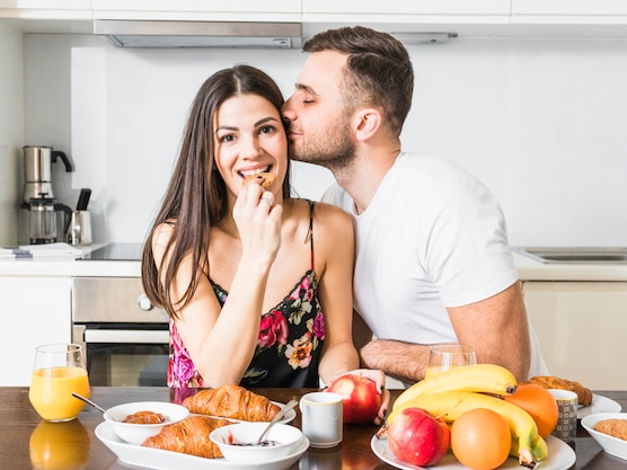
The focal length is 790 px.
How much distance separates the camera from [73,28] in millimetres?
3103

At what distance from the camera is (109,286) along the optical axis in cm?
264

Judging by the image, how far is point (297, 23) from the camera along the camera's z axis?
283cm

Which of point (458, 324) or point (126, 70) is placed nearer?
point (458, 324)

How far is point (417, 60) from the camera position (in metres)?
3.22

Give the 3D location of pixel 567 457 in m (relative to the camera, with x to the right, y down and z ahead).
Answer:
(0.36, 0.31, 1.12)

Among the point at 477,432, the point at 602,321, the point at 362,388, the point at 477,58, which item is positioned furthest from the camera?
the point at 477,58

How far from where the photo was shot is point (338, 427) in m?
1.18

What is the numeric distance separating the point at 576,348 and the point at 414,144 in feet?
3.50

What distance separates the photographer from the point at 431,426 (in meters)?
1.07

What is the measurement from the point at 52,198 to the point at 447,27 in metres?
1.65

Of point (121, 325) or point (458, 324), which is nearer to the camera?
point (458, 324)

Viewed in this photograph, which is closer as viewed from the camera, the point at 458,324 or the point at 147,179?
the point at 458,324

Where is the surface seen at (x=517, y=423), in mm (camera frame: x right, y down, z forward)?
(278, 257, 1082)

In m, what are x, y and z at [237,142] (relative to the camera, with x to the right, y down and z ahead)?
(-0.17, -0.20, 1.76)

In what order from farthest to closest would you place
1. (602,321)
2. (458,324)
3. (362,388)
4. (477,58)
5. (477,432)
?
(477,58) > (602,321) > (458,324) > (362,388) > (477,432)

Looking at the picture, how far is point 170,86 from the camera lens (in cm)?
323

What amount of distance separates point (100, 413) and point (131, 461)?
0.25 metres

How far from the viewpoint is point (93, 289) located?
2.64 meters

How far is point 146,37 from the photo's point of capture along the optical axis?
9.69 feet

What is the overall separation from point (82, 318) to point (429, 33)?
5.46 feet

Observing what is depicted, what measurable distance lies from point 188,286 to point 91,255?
126cm

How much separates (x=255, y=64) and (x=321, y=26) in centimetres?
41
